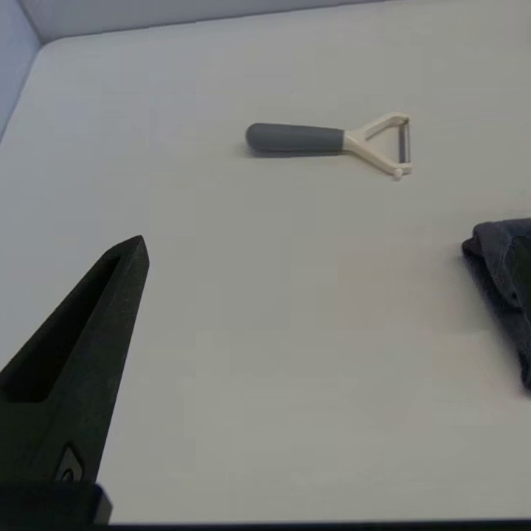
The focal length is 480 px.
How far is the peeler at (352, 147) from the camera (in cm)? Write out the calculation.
Physical span ≈ 13.4 cm
Edge pixels: (256, 151), (409, 145)
Span in the image = √((409 - 256)² + (151 - 145)²) = 153 px
Distance from the camera = focal length × physical span / span in the image = 480 × 13.4 / 153 = 42.0 cm
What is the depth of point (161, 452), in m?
0.298
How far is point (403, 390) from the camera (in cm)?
30.4
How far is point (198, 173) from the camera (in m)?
0.420
